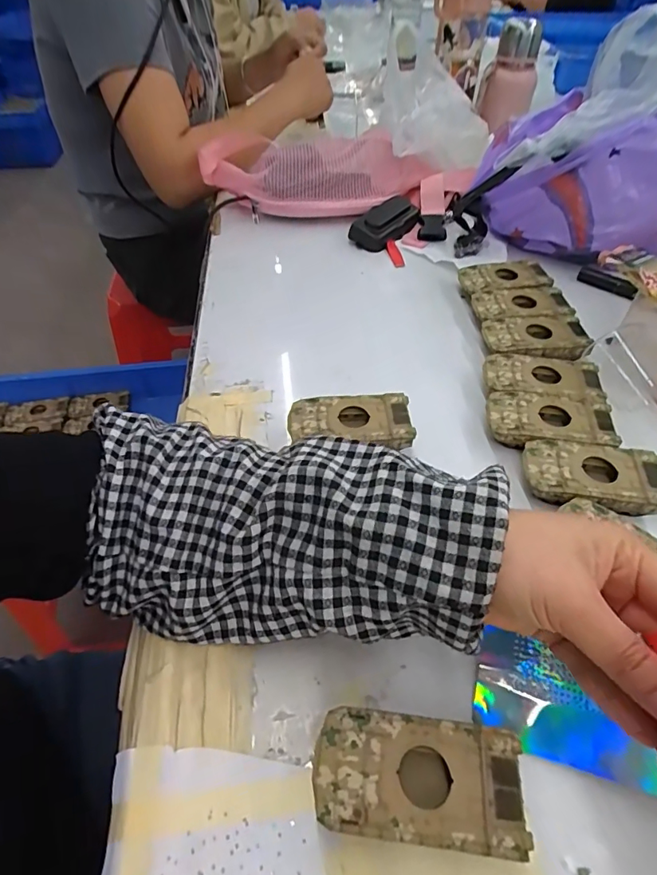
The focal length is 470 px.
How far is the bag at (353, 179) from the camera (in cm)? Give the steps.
Endpoints: (202, 176), (474, 169)
True size ≈ 37.9 cm
Size in the image = √((474 - 202)² + (176 - 169)²) = 272 px
Distance from the camera = focal length × true size / size in the image = 470 × 37.9 / 272 = 65.5 cm
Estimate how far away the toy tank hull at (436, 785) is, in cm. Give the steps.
Endpoints: (312, 763), (522, 797)
True size ≈ 10.4 cm
Size in the image = √((522 - 312)² + (797 - 763)²) = 213 px
Distance from the camera = focal length × true size / size in the image = 470 × 10.4 / 213 = 22.9 cm
